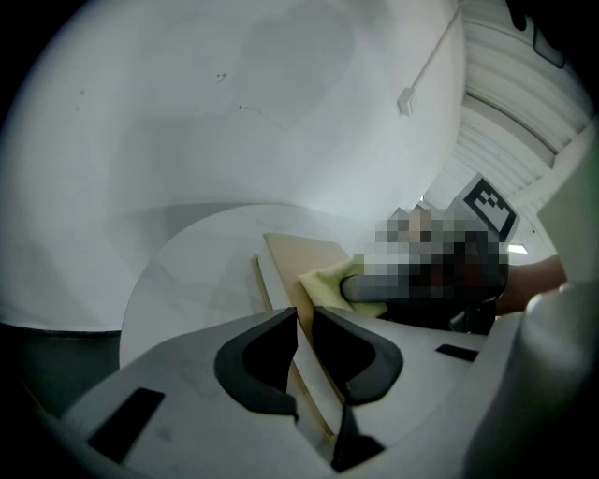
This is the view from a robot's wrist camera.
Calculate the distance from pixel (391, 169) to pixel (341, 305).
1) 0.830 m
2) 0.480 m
1) 0.830 m
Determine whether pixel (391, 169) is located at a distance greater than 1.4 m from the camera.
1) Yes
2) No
2) No
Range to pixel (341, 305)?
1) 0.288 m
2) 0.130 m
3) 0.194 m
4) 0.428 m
2) 0.130 m
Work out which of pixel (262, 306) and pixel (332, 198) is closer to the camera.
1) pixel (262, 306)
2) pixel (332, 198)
1) pixel (262, 306)
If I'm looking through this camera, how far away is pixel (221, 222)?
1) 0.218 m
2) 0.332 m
1) 0.218 m
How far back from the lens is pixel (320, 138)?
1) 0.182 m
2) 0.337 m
2) 0.337 m
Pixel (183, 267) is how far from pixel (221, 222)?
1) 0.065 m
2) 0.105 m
2) 0.105 m
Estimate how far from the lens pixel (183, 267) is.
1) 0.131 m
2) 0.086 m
1) 0.131 m
